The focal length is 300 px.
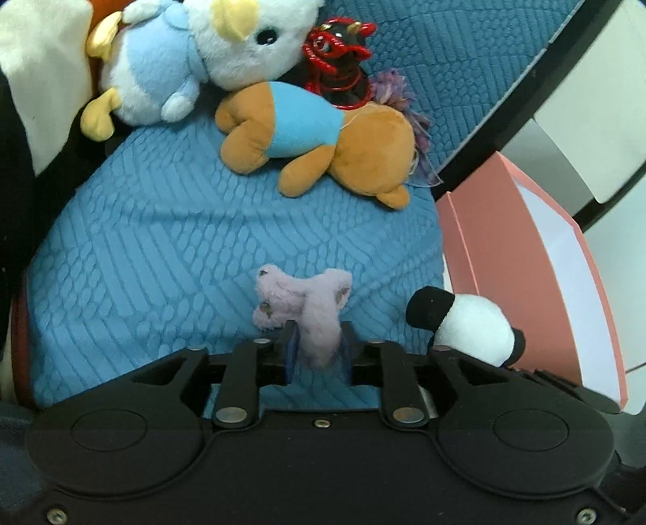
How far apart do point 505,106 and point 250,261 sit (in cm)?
36.7

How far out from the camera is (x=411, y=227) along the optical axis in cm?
36.4

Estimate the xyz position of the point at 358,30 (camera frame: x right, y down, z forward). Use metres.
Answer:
(0.035, -0.215, 0.226)

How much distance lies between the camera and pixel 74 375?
0.14 meters

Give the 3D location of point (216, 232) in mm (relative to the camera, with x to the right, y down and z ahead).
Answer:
(-89, -22, 247)

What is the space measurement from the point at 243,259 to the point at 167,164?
0.12 m

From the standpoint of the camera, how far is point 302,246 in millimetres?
279

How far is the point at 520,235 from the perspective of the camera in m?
0.28

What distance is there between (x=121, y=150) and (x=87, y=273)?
0.14m

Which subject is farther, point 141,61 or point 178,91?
point 178,91

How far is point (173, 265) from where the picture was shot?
21.7 centimetres

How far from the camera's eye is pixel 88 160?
0.700 ft

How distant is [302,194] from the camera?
311mm

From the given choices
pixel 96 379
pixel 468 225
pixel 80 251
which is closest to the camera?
pixel 96 379

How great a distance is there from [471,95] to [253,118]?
27.8 centimetres

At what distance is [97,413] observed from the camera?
0.05 meters

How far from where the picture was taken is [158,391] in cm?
6.3

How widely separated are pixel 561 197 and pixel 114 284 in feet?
2.21

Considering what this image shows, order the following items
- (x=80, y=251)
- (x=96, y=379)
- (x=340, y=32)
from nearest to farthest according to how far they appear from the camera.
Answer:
1. (x=96, y=379)
2. (x=80, y=251)
3. (x=340, y=32)

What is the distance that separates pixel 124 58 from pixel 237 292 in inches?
9.65

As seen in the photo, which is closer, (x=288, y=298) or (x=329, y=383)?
(x=288, y=298)

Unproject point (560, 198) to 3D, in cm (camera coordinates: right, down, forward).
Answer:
(45.5, -11.2, 43.3)
